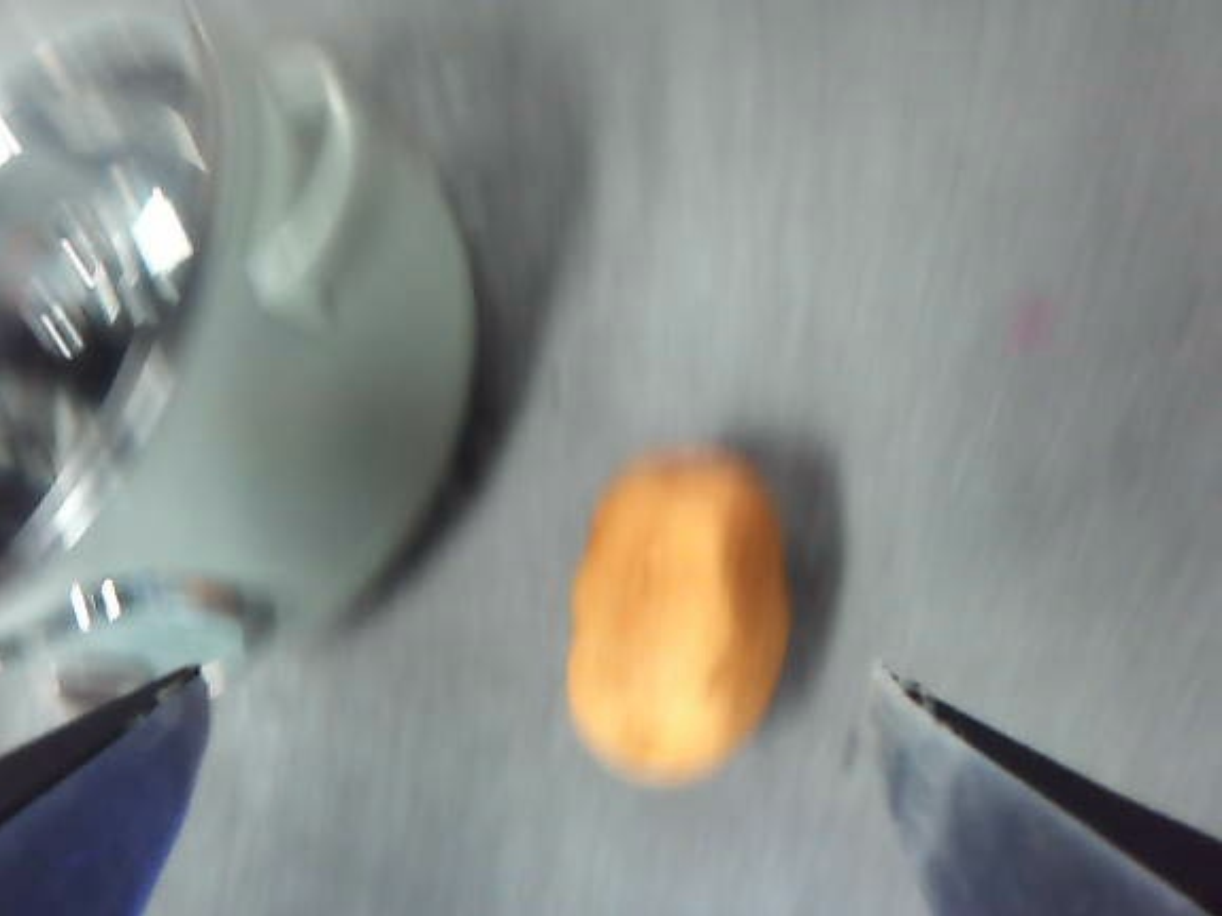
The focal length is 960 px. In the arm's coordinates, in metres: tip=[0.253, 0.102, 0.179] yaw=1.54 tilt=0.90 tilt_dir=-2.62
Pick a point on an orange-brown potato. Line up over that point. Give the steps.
Orange-brown potato: pixel (681, 583)
Spot straight below the gripper: (889, 786)
Gap right in the image ≈ -0.035 m
Gap up in the image ≈ 0.050 m
Image right, in the arm's axes = (cos(yaw), sin(yaw)) = (cos(1.54), sin(1.54)) = (0.031, 1.000)
Image up, in the arm's axes = (-sin(yaw), cos(yaw)) = (-1.000, 0.031)
Move = gap right · image right + gap up · image up = -0.035 · (0.031, 1.000) + 0.050 · (-1.000, 0.031) = (-0.051, -0.033) m
New position = tip + move = (0.253, 0.102) + (-0.051, -0.033) = (0.202, 0.069) m
Distance to move = √((-0.051)² + (-0.033)²) = 0.061 m
Lined up to begin with (within 0.02 m)? 0.061 ≥ 0.02, so no
